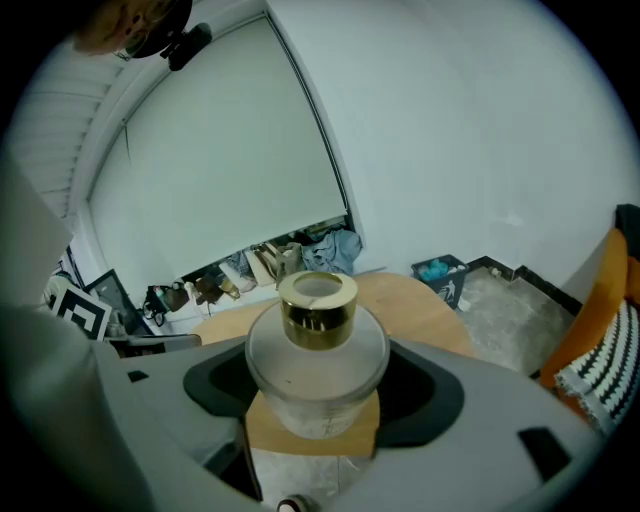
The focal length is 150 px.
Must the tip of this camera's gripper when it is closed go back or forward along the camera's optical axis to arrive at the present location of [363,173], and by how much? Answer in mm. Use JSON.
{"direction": "forward", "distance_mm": 566}

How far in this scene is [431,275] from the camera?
0.663 metres

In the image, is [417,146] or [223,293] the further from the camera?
[223,293]

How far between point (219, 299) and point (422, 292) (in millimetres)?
1252

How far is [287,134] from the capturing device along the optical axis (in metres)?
0.774

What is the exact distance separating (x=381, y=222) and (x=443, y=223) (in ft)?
1.341

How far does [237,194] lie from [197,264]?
2.385 ft

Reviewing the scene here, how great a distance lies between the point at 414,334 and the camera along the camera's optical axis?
0.870ft

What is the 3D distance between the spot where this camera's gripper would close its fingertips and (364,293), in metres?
0.378

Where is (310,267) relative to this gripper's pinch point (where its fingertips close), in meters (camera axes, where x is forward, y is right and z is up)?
(0.775, -0.048, -0.006)

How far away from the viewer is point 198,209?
93.7 cm

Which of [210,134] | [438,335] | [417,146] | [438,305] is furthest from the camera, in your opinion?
[210,134]

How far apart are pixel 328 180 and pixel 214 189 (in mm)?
797

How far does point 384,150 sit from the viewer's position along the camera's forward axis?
0.627m

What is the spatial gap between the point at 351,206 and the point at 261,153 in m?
0.664

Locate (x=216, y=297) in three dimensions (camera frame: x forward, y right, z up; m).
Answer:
(0.996, -0.780, -0.303)

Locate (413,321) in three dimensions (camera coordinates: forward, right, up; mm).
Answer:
(294, 211, -144)

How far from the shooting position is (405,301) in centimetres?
35.9

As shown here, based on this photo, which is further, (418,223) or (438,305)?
(418,223)

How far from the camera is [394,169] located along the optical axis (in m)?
0.658

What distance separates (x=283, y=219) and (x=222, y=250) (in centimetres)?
55.4

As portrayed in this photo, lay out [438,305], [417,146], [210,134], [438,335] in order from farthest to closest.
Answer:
[210,134]
[417,146]
[438,305]
[438,335]

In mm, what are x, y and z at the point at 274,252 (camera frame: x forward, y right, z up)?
(1018, -312, 34)

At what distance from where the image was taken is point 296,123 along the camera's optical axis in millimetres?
748

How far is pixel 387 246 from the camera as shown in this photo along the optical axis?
0.800 meters

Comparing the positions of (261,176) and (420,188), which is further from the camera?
(261,176)

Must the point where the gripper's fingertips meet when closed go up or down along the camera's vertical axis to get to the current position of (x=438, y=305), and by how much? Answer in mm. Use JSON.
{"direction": "down", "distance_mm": 62}
